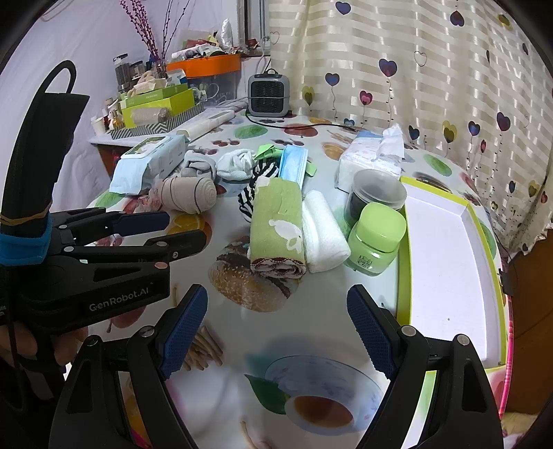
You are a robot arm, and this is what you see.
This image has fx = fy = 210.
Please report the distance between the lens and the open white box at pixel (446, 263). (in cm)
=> It's 21.3 centimeters away.
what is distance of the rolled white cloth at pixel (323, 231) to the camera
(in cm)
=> Depth: 21.9 centimeters.
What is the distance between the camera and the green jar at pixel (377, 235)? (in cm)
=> Its depth is about 17.3 centimeters.
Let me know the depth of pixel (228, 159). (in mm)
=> Around 294 millimeters.
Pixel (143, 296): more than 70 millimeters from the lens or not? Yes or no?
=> yes
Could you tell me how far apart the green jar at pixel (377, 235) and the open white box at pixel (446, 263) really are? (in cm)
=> Looks like 14.9 centimeters.
